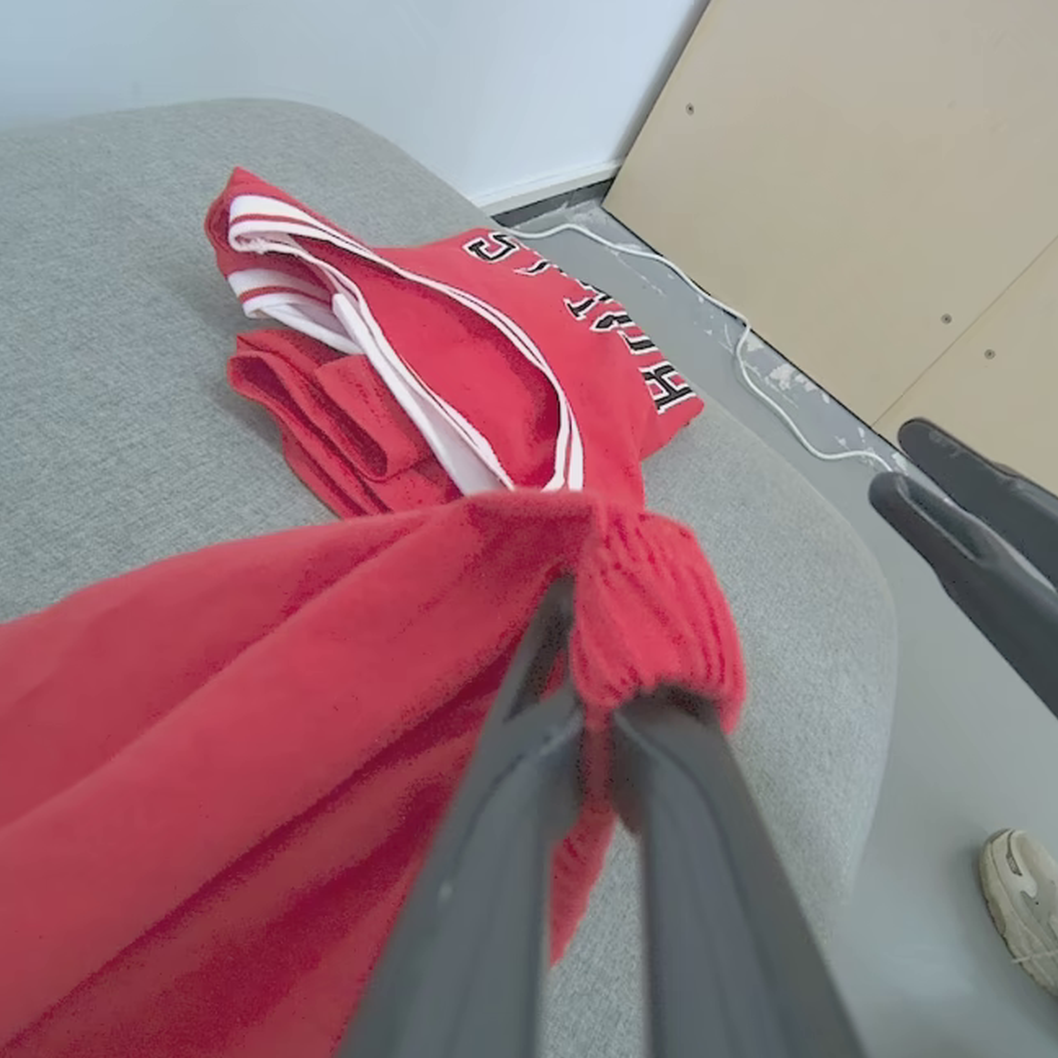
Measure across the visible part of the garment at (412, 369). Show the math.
Physical span ≈ 19.8 cm
Endpoints: (250, 333), (676, 430)
Apparent span = √((676 - 250)² + (430 - 333)²) = 437 px
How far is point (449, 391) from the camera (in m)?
0.321
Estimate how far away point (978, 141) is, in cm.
89.2
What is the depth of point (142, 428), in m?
0.294
